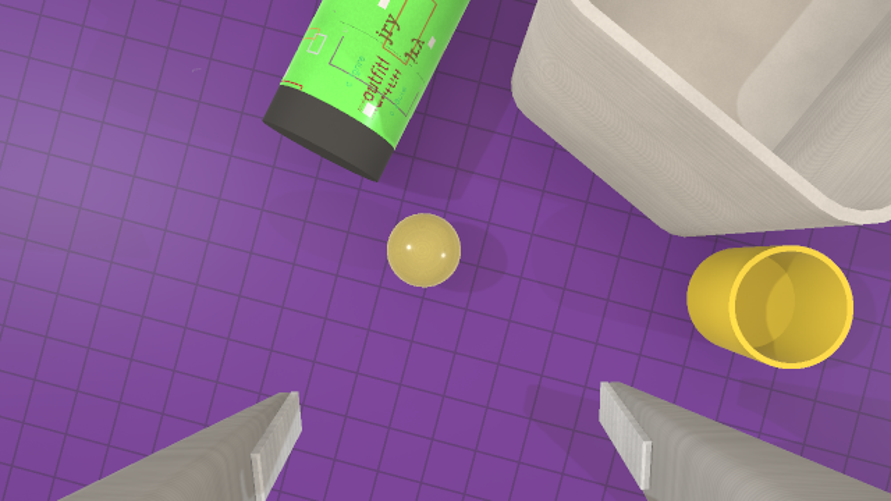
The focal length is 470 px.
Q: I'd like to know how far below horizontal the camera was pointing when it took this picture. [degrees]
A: 89
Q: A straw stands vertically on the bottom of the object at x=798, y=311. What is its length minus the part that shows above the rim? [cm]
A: 2.7
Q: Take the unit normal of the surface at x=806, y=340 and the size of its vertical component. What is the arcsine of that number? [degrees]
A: 1
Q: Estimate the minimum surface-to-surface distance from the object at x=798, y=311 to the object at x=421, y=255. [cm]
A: 10.6
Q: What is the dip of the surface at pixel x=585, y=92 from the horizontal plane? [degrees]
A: 90
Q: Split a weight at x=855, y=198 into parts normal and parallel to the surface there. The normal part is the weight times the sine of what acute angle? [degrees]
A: 0
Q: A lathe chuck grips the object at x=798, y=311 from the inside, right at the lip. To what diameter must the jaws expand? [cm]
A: 4.3
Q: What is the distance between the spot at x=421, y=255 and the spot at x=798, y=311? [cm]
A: 16.8
